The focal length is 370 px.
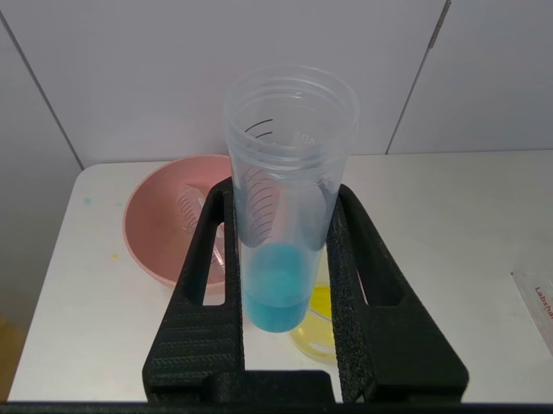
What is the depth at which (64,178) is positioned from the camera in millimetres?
480

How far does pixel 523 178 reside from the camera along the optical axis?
1.617 feet

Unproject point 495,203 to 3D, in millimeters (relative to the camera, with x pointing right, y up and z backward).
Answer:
(263, 4, -468)

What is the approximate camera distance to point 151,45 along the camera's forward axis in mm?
341

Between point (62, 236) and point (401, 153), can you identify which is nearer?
point (62, 236)

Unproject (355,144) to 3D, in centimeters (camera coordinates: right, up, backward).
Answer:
(10.0, 8.1, -48.4)

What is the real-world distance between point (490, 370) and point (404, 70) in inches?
11.89

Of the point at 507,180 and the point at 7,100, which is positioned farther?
the point at 507,180

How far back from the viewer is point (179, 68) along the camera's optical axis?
0.364m

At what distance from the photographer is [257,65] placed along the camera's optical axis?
37.3cm

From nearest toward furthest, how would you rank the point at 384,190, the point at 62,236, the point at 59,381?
the point at 59,381
the point at 62,236
the point at 384,190

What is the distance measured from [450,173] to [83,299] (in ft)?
1.513

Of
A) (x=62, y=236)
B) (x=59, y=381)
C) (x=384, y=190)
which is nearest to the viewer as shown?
(x=59, y=381)

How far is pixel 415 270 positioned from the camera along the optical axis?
0.411 m

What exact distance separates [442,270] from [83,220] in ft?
1.339

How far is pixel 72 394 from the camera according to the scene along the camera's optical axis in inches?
12.56

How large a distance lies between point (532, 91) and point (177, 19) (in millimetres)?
394

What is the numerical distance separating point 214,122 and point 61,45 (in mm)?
170

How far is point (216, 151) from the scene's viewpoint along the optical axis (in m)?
0.469

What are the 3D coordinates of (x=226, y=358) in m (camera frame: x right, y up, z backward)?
(-0.009, -0.028, -0.068)

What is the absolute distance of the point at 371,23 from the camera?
0.350 meters

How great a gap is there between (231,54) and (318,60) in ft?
0.289
